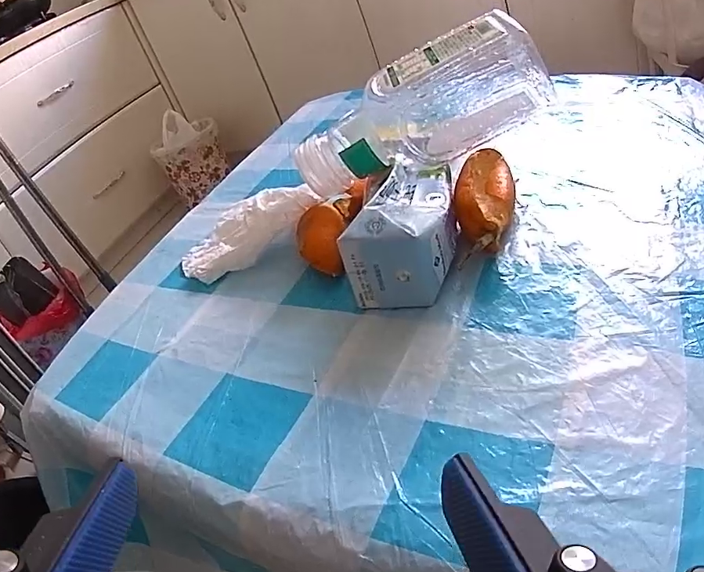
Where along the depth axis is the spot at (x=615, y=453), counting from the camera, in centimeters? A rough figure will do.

About 15 cm.

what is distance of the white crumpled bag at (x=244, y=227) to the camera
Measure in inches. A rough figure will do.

About 12 in.

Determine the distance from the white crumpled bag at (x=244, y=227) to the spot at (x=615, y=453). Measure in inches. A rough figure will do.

About 10 in.

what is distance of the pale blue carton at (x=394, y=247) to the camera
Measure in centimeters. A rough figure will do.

About 23 cm.

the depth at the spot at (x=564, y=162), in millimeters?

About 320 mm.

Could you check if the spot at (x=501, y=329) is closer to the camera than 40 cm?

Yes.

